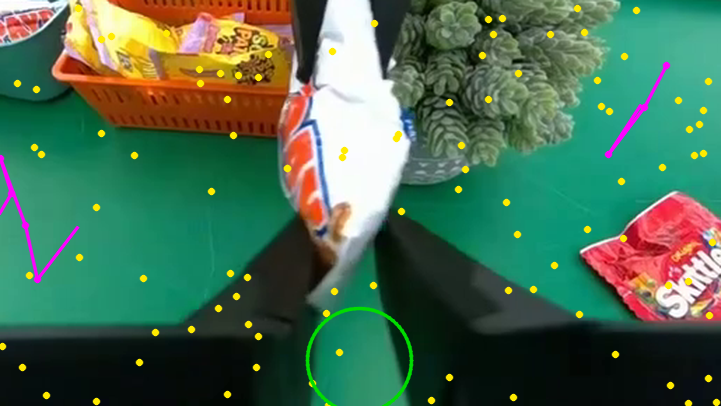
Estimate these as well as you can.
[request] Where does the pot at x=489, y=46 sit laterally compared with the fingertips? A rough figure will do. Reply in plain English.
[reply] 0.07 m to the right to line up with the pot at x=489, y=46.
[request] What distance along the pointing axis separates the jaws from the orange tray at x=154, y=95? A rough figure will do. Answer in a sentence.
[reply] It's 0.16 m.
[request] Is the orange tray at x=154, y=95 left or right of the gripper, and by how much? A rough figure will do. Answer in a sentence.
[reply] I'd say 0.09 m to the left.
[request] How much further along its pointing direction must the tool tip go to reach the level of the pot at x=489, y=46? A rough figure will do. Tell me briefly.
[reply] 0.10 m along the approach axis.
